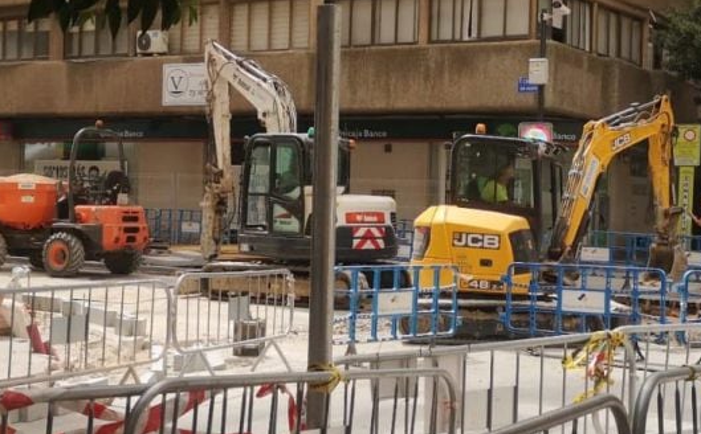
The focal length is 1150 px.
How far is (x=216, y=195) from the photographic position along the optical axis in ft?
72.5

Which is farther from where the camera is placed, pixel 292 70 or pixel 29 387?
pixel 292 70

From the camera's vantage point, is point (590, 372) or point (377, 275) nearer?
point (590, 372)

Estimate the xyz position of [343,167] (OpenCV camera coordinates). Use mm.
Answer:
(-97, -814, 18921)

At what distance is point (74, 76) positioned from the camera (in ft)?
124

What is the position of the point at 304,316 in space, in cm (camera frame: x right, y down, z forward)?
(-63, 138, 1608)

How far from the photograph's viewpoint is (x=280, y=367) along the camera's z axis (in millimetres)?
12460

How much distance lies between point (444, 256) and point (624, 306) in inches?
100

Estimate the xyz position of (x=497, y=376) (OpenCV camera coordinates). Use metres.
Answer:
(1.40, 1.52, 10.87)

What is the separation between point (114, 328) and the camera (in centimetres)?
1129

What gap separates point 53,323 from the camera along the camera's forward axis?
907 centimetres

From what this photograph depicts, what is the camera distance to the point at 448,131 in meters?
30.9

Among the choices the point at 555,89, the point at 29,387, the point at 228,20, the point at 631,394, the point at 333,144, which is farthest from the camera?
the point at 228,20

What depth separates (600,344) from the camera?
23.8 ft

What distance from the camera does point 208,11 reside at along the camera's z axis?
3537cm

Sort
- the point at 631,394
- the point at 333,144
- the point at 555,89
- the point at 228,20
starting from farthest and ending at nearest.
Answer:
1. the point at 228,20
2. the point at 555,89
3. the point at 631,394
4. the point at 333,144

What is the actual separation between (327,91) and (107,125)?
112 ft

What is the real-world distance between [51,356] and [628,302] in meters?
9.32

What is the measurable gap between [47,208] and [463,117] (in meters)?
11.6

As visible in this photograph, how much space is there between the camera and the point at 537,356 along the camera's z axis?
1172cm

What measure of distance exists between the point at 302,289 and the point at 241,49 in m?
17.2

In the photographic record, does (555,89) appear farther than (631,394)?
Yes

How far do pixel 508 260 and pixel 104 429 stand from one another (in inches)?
440
